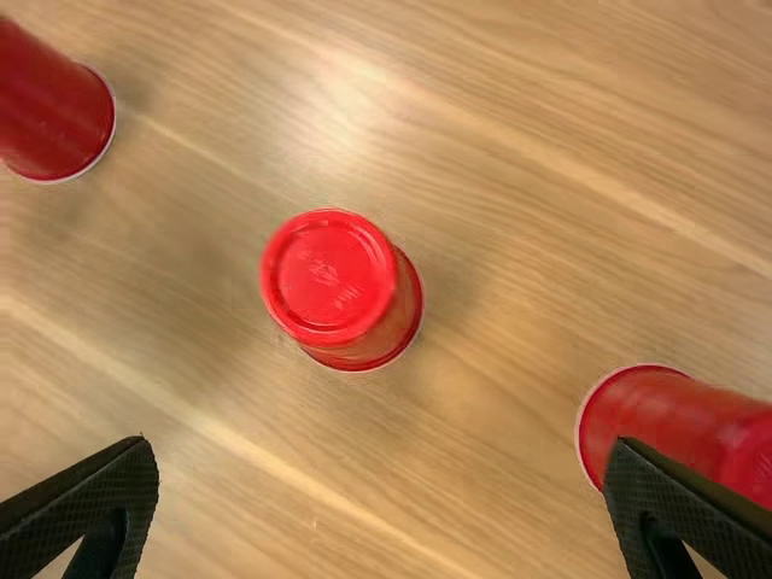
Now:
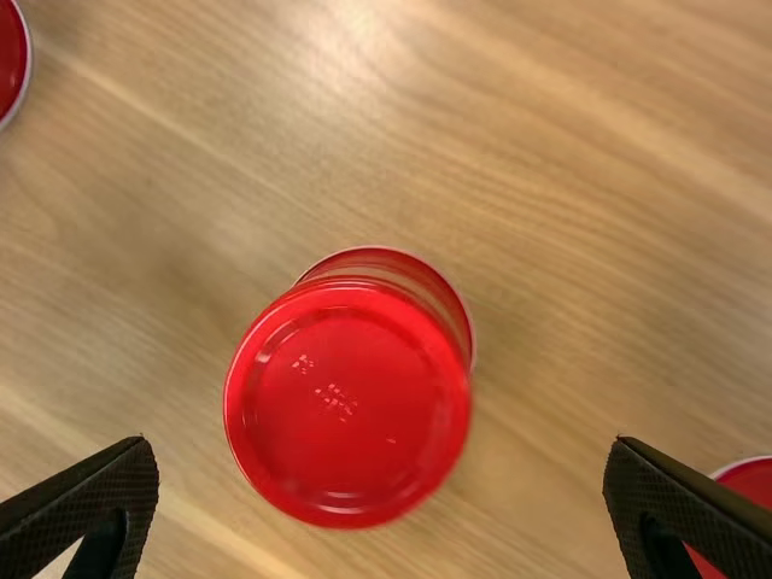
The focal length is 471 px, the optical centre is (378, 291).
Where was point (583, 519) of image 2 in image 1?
[511, 419]
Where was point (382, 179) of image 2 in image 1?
[354, 185]
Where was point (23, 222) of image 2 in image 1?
[105, 226]
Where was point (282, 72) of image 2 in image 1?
[285, 120]
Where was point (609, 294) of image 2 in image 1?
[515, 255]
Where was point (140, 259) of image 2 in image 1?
[187, 247]
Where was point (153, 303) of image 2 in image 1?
[195, 277]
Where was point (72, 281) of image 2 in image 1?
[138, 265]
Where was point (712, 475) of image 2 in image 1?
[601, 381]
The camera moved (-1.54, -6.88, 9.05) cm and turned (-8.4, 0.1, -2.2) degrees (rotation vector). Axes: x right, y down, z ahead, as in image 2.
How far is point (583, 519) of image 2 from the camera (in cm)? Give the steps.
Same point in image 1: (511, 419)
Lens distortion: small
Corrected for the turn = (511, 419) rotated by (8.4, -0.1, 2.2) degrees = (503, 352)
Shift in y = 352 - 519 = -167 px
Pixels from centre = 352 - 291 = 61 px
Depth = (focal length * move down - pixels from centre * move ahead) / shift = (471 * (-6.88) - 61 * 9.05) / (-167) = (-3240.48 - 552.05) / (-167) = -3792.53 / (-167) = 22.7 cm
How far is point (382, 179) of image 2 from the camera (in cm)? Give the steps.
Same point in image 1: (354, 185)
Lens distortion: small
Corrected for the turn = (354, 185) rotated by (8.4, -0.1, 2.2) degrees = (358, 108)
Shift in y = 108 - 179 = -71 px
Pixels from centre = 108 - 291 = -183 px
Depth = (focal length * move down - pixels from centre * move ahead) / shift = (471 * (-6.88) - (-183) * 9.05) / (-71) = (-3240.48 - (-1656.15)) / (-71) = -1584.33 / (-71) = 22.3 cm
